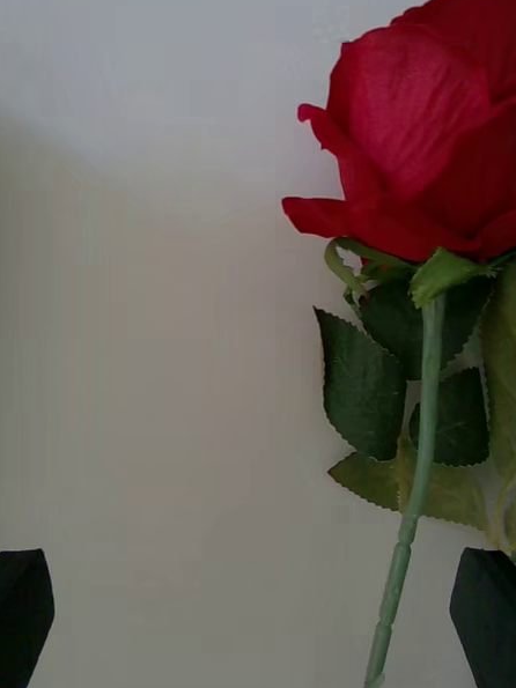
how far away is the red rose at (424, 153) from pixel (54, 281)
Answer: Best guess: 5.3 in.
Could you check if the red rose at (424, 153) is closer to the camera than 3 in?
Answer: No
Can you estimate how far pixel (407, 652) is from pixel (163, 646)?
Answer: Roughly 3.9 in.
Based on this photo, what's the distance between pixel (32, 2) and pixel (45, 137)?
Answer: I get 1.9 in.
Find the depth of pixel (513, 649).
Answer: Roughly 3.3 in.
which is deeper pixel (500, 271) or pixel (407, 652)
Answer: Pixel (407, 652) is further away.
